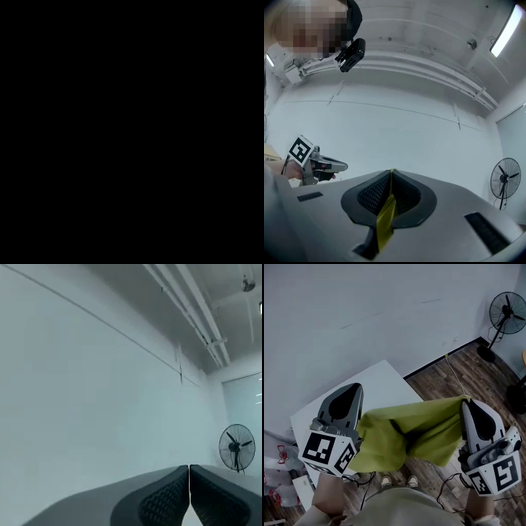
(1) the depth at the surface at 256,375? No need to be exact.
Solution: ~6 ft
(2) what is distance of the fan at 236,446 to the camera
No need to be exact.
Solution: ~5 ft
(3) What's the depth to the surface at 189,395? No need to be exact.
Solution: ~5 ft
